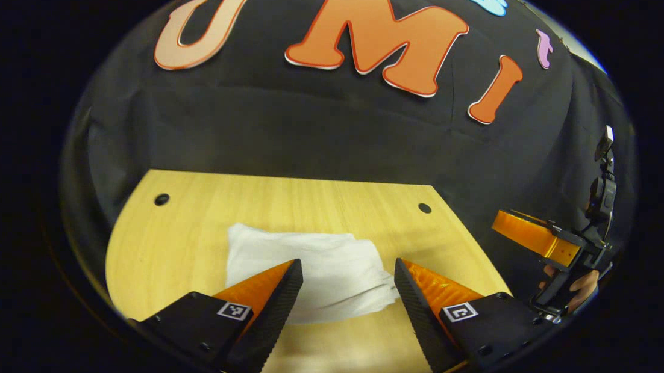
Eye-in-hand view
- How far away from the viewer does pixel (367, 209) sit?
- 59.3 cm
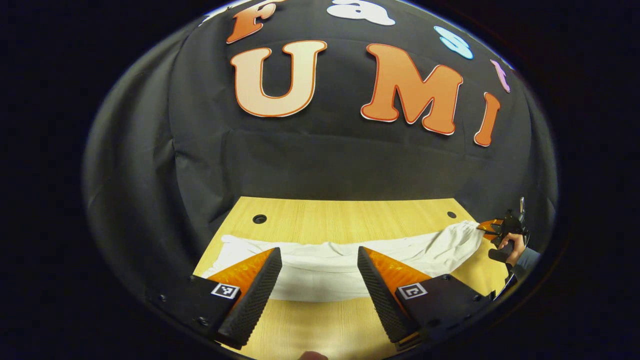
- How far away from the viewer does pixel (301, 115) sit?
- 45.6 cm
